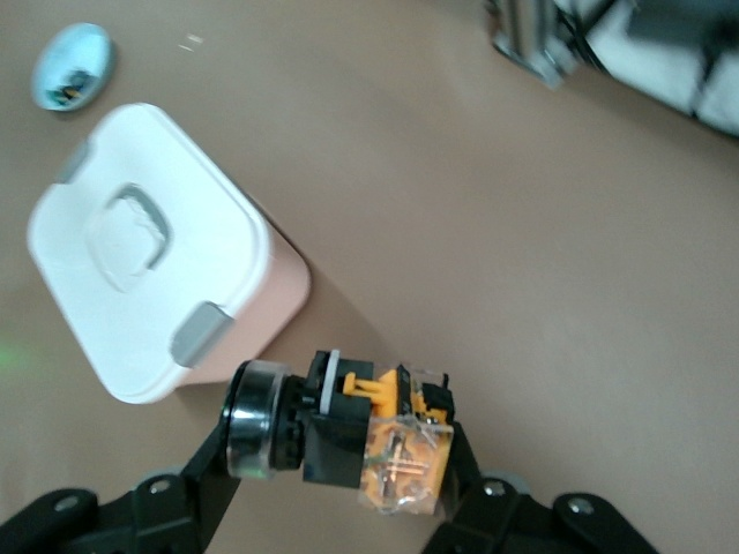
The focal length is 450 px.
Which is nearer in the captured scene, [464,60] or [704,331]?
[704,331]

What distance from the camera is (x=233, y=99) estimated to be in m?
0.70

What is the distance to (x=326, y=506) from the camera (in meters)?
0.49

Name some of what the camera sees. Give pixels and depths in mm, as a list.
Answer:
- switch (375,436): 122 mm

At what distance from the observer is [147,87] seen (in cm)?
78.5

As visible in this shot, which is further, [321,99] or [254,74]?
[254,74]

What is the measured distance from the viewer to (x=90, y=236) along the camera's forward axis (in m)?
0.50

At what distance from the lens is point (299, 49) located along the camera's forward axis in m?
0.67

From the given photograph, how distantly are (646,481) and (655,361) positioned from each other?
0.352 feet

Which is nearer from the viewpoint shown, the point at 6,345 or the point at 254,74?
the point at 254,74

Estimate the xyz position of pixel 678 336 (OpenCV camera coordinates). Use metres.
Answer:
(0.285, 0.054, 0.412)

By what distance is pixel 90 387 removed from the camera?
2.166ft

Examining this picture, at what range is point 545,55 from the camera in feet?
1.66

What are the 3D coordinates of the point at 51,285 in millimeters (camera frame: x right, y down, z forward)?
(-368, 8, 507)

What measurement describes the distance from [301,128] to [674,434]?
56.3 cm

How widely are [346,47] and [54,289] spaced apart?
1.617 feet

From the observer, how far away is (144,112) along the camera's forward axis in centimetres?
51.3

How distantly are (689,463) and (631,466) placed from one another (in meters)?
0.05
